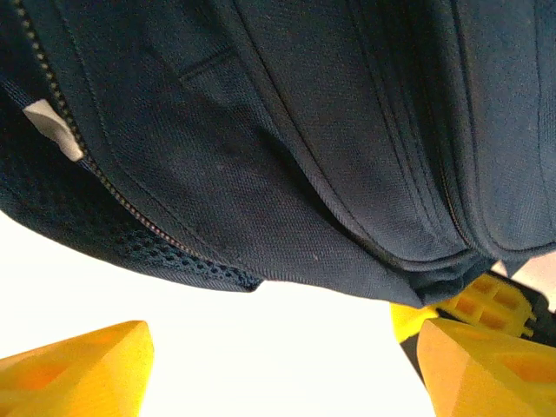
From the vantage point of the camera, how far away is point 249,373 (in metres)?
0.241

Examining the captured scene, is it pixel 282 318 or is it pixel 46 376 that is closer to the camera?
pixel 46 376

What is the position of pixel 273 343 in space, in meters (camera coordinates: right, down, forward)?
(-0.004, 0.095, 0.236)

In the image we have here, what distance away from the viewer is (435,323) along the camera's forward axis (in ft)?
0.277

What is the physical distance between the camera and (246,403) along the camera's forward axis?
255mm

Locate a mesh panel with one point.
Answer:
[148, 252]

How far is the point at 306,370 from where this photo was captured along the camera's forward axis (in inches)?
10.41

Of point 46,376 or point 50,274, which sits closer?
point 46,376

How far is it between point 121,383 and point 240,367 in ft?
0.564

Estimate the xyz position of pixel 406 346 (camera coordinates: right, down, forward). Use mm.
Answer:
(66, 72, 175)

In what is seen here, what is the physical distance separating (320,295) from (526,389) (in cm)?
17.7

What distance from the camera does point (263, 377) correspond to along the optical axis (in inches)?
9.79

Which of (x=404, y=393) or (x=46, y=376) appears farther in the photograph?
(x=404, y=393)

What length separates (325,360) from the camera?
0.267 metres

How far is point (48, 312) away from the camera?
165 millimetres

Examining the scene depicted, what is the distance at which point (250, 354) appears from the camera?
23.2cm

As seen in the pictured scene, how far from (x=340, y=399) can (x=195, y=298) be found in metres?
0.191

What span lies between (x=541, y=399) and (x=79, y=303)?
183 millimetres
